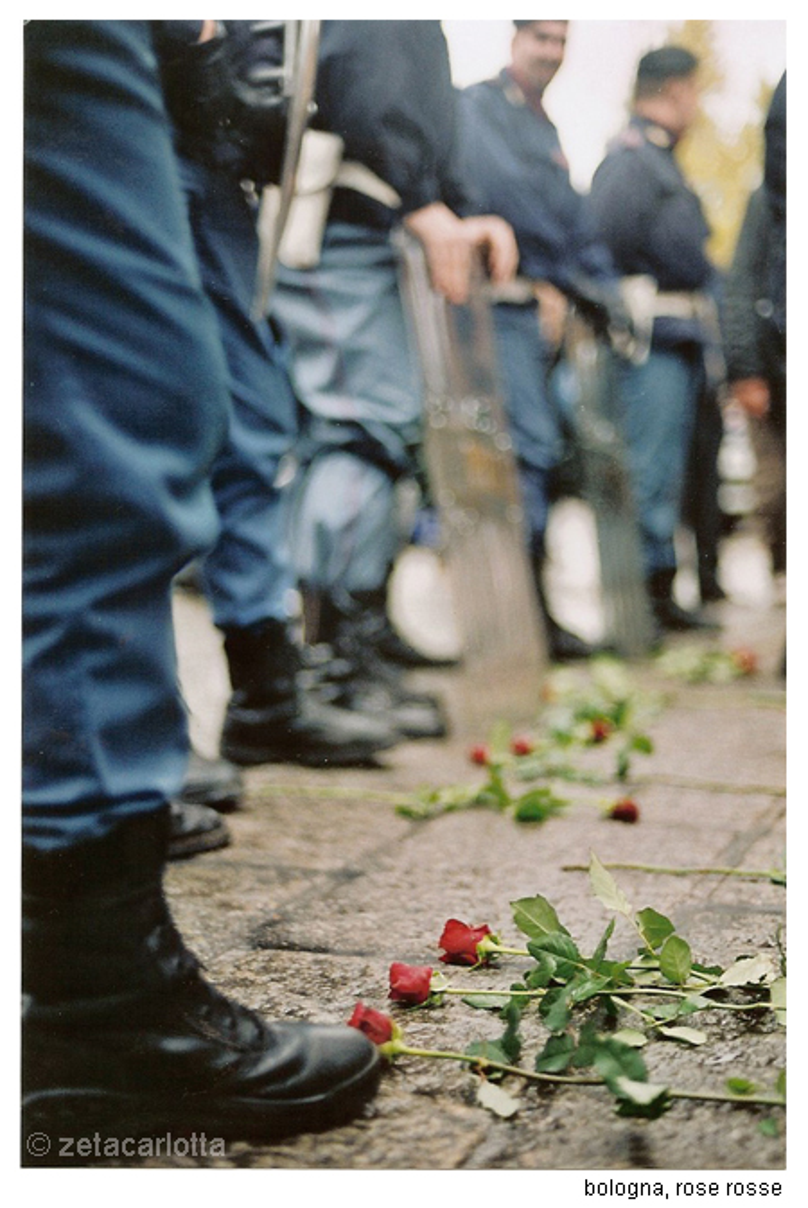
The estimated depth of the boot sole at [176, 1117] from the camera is 1620 mm.
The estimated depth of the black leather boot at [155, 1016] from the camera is 1618 mm.
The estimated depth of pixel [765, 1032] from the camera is 1705 mm.
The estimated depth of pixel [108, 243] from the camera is 1606 mm.
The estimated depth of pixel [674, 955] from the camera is 1737 mm.
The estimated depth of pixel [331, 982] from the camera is 1819 mm.
